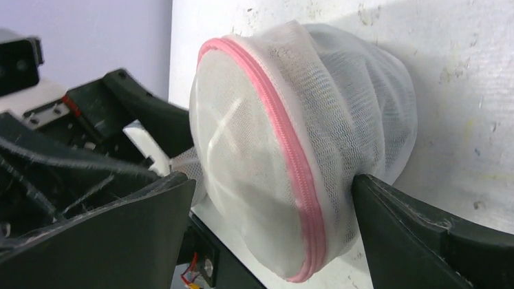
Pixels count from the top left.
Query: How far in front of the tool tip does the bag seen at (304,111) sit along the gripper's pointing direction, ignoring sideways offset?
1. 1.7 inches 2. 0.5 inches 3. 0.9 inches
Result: 2
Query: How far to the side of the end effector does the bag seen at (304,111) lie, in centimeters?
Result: Right by 1.5 centimeters
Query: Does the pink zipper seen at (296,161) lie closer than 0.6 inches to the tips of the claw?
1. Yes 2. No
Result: 2
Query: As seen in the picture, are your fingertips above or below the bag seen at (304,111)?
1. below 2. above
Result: 1
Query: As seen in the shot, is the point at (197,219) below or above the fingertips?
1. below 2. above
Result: 1
